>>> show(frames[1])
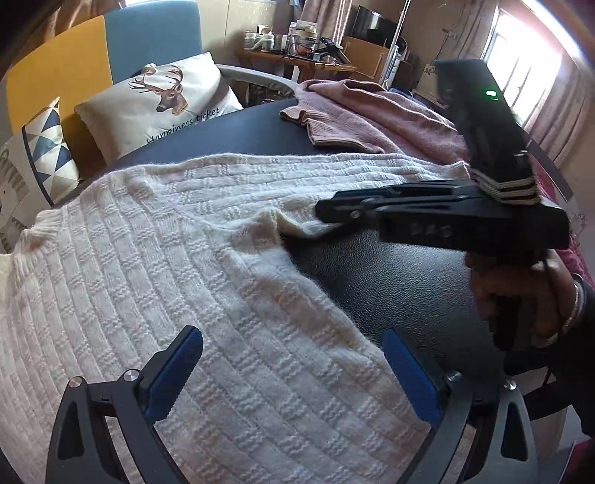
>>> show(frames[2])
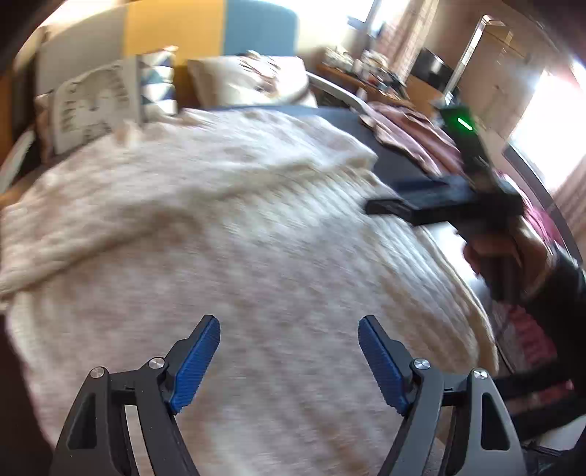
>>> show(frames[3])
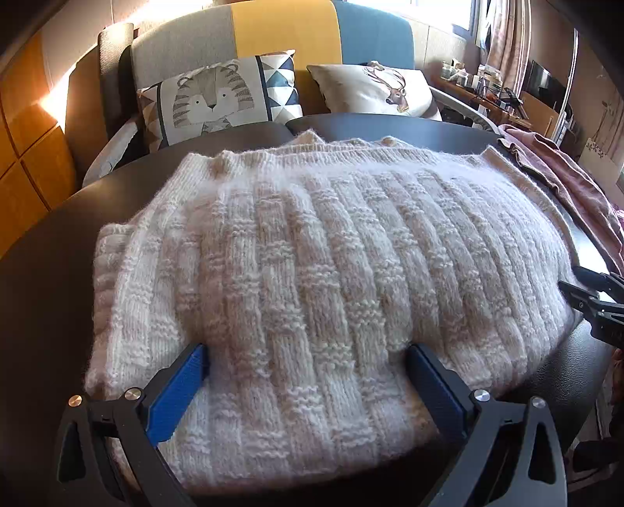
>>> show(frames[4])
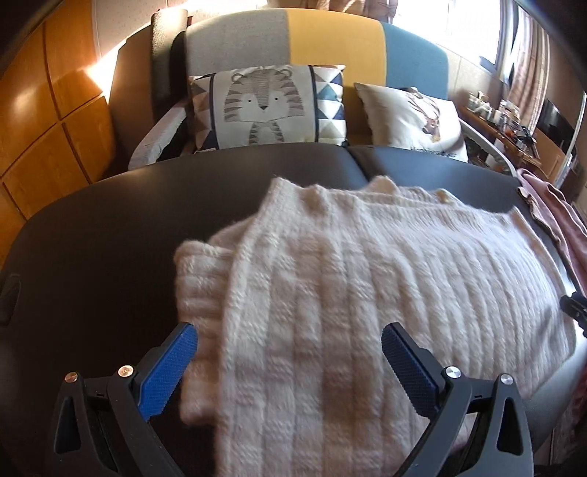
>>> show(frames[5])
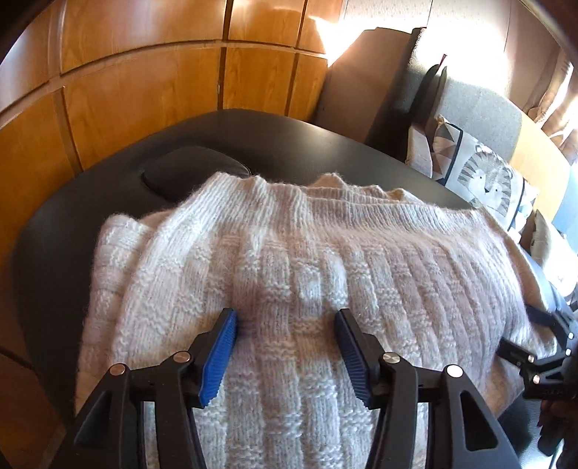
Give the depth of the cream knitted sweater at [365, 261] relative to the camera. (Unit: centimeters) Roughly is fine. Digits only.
14
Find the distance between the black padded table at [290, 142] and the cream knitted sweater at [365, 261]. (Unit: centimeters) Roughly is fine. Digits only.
25
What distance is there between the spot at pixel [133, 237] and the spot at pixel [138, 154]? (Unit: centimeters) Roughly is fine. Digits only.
21
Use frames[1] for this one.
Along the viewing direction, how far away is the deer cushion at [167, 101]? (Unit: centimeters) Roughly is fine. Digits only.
47
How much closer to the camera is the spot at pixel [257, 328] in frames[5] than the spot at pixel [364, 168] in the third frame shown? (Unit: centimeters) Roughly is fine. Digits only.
6
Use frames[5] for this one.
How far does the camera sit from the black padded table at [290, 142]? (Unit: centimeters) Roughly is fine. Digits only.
32
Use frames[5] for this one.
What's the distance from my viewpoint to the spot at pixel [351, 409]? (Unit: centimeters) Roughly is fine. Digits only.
8
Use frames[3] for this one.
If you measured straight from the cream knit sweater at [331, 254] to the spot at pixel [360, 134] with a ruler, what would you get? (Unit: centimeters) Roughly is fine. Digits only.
27
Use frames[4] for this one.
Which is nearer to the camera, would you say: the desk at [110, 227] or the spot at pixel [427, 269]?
spot at pixel [427, 269]
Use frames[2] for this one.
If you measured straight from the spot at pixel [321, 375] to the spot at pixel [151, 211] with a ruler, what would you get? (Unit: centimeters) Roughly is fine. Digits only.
22
